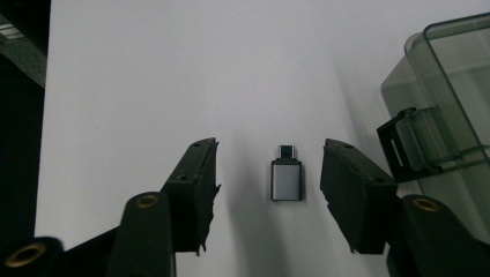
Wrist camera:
Input: What gripper opening do I need for the small dark adapter?
Output: roughly 0.013 m
Input: How much length does the small dark adapter have?
Output: roughly 0.026 m
Input: What's the depth to the small dark adapter?
Output: roughly 0.114 m
